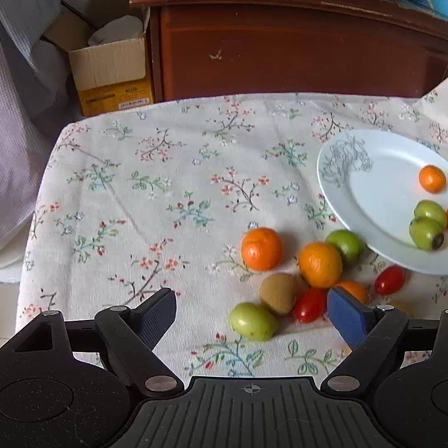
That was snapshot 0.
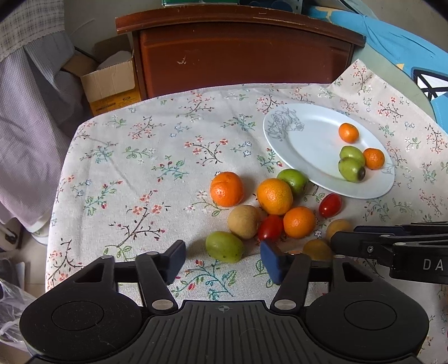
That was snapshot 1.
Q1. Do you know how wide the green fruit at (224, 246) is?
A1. 31 mm

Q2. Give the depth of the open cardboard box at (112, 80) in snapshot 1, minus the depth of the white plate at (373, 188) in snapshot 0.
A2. 58 mm

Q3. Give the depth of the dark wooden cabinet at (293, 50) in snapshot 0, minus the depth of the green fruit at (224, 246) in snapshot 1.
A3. 191 mm

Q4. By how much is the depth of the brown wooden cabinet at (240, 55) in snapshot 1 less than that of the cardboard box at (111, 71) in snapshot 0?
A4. 109 mm

